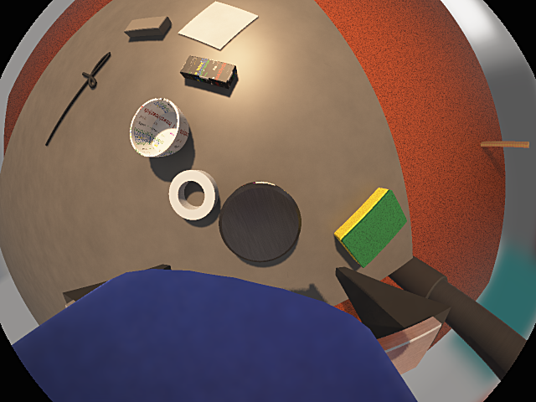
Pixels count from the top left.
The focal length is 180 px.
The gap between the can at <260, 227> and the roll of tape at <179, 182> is 1.0 centimetres.
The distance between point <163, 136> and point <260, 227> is 15.8 centimetres.
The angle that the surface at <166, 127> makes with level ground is 0 deg.
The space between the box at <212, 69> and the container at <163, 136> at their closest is 4.2 centimetres.
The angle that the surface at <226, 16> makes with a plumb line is 90 deg.
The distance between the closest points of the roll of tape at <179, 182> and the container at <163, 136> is 2.5 centimetres.
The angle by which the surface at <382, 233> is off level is 0 deg.
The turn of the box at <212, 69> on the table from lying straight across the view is 22 deg.
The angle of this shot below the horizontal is 80 deg.
